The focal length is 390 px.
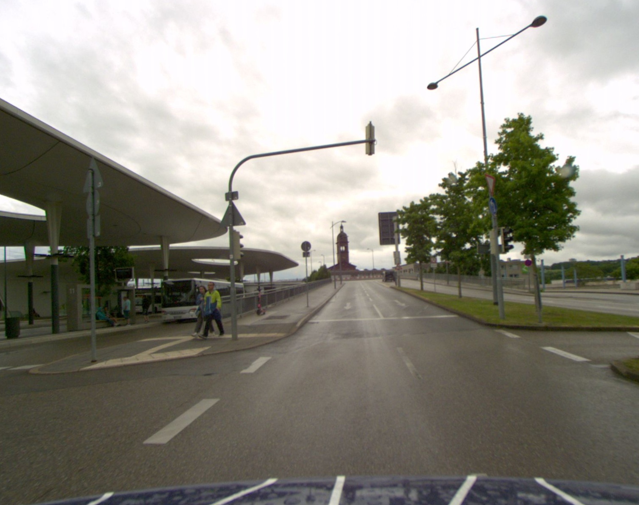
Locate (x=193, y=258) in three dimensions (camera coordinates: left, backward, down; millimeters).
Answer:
(15137, -48470, 823)

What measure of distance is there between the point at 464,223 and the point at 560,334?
11.8 meters

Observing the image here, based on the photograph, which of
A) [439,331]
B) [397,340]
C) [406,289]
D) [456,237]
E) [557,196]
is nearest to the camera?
[397,340]

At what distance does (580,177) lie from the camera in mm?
14288

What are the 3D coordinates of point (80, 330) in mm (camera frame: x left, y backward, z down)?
(12728, -21336, 4233)

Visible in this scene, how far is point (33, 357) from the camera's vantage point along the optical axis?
39.4 ft

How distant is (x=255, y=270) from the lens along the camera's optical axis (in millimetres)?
76318

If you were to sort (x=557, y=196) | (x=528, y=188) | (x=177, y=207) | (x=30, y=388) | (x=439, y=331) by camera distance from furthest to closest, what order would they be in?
1. (x=177, y=207)
2. (x=557, y=196)
3. (x=528, y=188)
4. (x=439, y=331)
5. (x=30, y=388)

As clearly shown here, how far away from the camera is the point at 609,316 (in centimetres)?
1409

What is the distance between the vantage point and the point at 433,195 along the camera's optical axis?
24085mm

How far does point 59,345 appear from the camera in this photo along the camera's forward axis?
51.2 ft

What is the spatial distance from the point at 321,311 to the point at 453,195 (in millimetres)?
10584

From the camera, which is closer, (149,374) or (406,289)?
(149,374)

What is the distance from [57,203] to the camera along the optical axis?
67.3 ft

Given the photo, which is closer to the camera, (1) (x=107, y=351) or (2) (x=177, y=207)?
(1) (x=107, y=351)

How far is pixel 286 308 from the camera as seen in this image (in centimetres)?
2175

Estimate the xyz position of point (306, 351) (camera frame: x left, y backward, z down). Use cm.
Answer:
(27, -955, 249)

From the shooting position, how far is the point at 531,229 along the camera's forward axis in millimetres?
14238

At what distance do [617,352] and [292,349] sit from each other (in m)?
7.44

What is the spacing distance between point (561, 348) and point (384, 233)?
35621 mm

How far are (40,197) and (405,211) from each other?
24.8 metres

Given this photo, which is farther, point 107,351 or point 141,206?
point 141,206

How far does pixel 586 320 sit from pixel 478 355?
23.7 ft
